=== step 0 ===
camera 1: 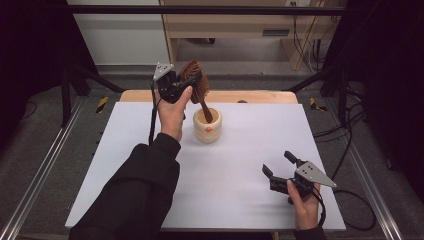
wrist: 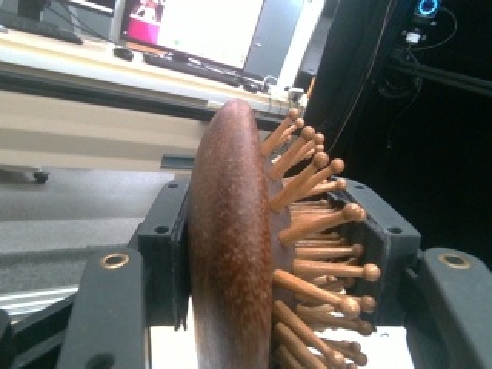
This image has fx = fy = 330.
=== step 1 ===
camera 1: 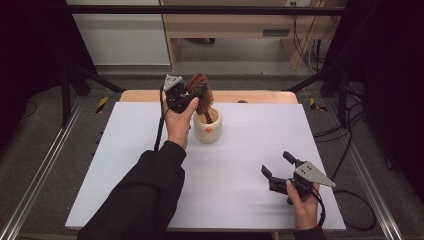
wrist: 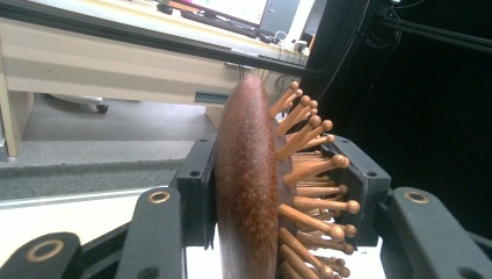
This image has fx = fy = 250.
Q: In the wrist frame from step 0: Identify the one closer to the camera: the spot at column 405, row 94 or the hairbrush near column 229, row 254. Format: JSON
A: {"result": "hairbrush near column 229, row 254"}
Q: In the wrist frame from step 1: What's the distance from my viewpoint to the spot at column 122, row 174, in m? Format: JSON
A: {"result_m": 1.24}
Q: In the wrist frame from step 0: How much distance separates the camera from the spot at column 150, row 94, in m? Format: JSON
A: {"result_m": 1.18}
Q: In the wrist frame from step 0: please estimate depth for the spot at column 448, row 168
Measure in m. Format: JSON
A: {"result_m": 1.19}
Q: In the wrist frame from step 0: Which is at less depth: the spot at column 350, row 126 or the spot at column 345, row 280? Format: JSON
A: {"result": "spot at column 345, row 280"}
